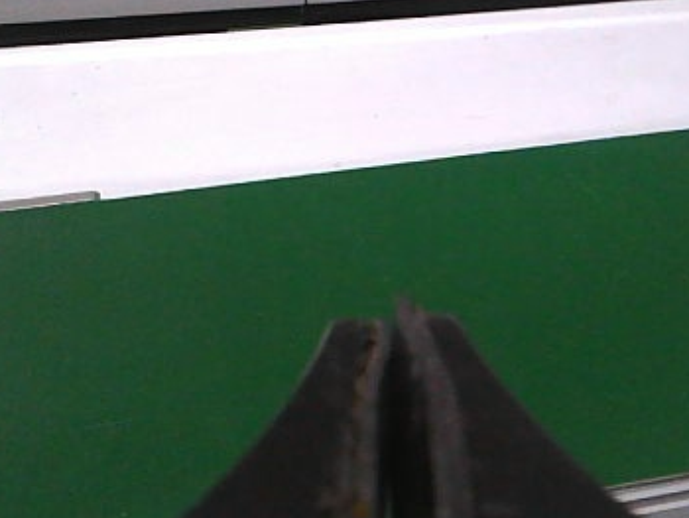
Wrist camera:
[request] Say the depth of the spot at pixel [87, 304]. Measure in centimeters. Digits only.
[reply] 34.9
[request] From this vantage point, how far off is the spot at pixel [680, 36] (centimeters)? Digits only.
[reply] 55.8
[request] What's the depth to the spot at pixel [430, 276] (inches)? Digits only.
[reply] 14.1
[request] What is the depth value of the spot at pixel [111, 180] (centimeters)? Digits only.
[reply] 47.7
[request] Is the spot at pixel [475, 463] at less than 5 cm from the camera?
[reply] no
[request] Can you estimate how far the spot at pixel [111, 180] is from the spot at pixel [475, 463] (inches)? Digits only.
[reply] 16.4
